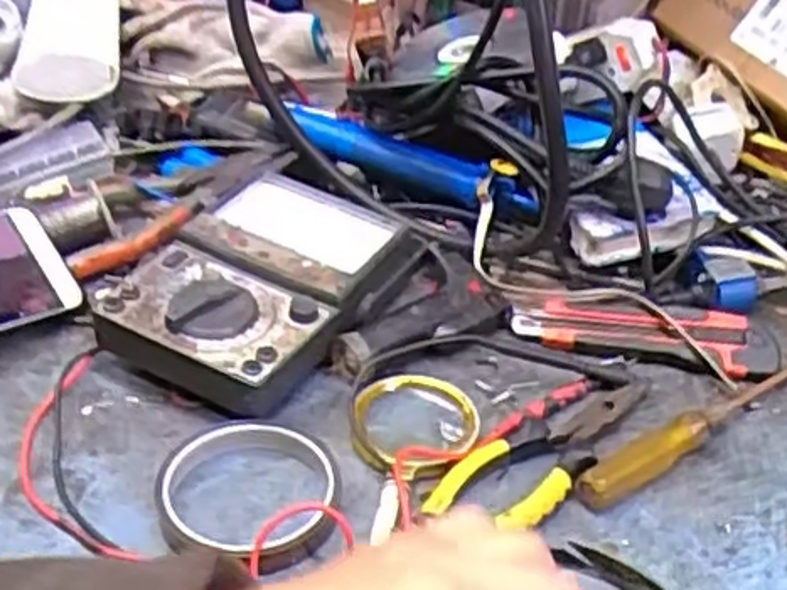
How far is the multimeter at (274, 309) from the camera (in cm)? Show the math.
Edge pixels: (332, 195), (162, 381)
Actual size across the view: about 14.9 cm
Size in the image = sqrt((332 - 162)^2 + (381 - 195)^2) = 252 px
Focal length: about 1030 px
Depth = focal length * actual size / size in the image = 1030 * 14.9 / 252 = 60.9 cm
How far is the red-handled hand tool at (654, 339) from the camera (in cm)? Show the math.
Edge pixels: (511, 307), (781, 357)
Actual size across the view: about 16.7 cm
Size in the image = sqrt((781 - 511)^2 + (357 - 307)^2) = 275 px
Depth = focal length * actual size / size in the image = 1030 * 16.7 / 275 = 62.5 cm
